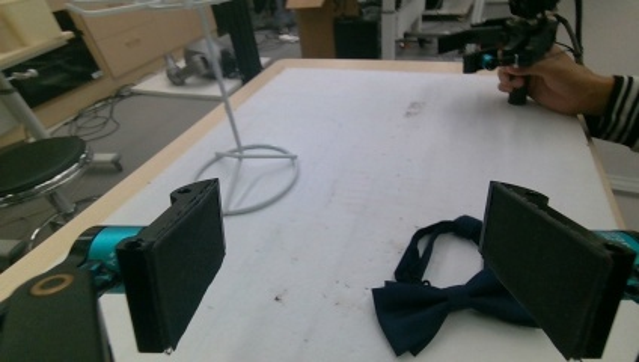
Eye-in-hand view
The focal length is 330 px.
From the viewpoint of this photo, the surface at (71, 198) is 150.8 cm away.
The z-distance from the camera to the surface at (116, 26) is 239.1 cm.
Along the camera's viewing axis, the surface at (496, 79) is 53.8 cm out.
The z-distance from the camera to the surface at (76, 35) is 220.9 cm.
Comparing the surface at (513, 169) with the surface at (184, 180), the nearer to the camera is the surface at (513, 169).
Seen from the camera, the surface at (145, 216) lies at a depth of 37.4 cm.
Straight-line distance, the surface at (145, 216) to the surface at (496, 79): 56.0 cm.
